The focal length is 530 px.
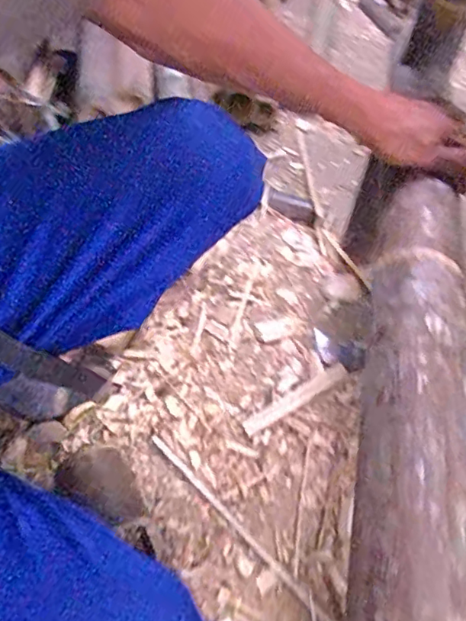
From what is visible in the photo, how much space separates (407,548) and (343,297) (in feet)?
1.875

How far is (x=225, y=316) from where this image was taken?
832 mm

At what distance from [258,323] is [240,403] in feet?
0.434

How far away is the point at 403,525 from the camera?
0.311 m

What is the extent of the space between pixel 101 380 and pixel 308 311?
0.324 meters

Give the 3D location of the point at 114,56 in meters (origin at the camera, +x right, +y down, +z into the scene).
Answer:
(-0.209, -0.449, 0.915)

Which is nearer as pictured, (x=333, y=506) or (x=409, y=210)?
(x=409, y=210)

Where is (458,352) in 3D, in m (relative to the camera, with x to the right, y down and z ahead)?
(0.157, 0.029, 0.371)

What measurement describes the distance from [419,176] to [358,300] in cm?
38.9

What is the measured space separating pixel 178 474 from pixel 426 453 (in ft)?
1.389

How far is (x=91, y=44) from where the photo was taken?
0.915 metres

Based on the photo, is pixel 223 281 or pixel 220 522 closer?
pixel 220 522

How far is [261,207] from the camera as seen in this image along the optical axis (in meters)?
0.958

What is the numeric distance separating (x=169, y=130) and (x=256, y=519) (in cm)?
46.7

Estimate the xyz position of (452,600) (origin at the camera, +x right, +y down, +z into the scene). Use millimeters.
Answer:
(113, 148, 285)

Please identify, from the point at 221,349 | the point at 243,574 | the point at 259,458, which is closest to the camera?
the point at 243,574

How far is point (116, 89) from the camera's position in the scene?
3.102ft

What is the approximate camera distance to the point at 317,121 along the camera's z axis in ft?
3.517

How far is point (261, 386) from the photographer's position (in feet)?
2.502

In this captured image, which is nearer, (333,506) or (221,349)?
(333,506)

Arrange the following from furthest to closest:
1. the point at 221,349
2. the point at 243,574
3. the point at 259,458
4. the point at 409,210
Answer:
the point at 221,349, the point at 259,458, the point at 243,574, the point at 409,210

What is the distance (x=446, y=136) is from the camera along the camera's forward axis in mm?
482

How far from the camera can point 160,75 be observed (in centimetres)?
89.8
